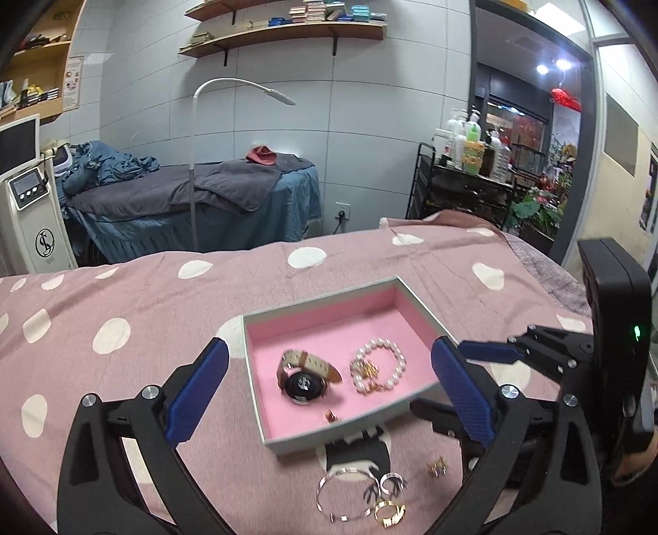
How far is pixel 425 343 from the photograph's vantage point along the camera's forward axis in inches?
10.94

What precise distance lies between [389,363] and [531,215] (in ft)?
7.423

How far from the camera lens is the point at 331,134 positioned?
49.01 inches

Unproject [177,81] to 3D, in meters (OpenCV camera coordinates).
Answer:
(-1.063, -1.291, 1.178)

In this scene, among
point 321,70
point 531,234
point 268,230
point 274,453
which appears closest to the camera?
point 274,453

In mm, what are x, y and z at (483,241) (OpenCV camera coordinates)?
(334, -53, 471)

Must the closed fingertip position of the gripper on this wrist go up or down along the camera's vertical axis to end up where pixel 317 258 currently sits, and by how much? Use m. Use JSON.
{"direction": "up", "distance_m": 0.048}

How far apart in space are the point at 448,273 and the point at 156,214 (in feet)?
3.378

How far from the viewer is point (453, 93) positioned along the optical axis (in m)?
0.975

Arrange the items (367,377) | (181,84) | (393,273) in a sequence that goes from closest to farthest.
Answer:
1. (367,377)
2. (393,273)
3. (181,84)

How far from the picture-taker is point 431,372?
0.247m

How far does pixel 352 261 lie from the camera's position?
0.426 metres

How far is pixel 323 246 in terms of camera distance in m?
0.479

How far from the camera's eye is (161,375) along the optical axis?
8.72 inches

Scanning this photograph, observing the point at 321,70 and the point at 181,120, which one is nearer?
the point at 321,70

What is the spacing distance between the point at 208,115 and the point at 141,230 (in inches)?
36.22

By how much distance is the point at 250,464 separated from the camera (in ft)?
0.533

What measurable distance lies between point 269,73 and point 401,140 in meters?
0.848

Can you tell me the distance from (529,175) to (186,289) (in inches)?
200.58

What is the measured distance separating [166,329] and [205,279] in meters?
0.117

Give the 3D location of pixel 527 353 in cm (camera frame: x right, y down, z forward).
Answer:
(14.8, 6.5, 13.7)

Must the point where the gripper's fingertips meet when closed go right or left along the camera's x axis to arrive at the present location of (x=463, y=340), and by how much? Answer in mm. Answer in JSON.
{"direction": "right", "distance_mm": 113}

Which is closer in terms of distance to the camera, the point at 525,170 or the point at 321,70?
the point at 321,70

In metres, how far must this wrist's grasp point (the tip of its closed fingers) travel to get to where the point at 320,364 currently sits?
0.096

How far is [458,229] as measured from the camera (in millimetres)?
526

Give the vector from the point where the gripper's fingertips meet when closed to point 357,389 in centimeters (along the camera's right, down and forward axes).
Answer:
(3.0, 9.2, 10.5)

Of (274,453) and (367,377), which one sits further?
(367,377)
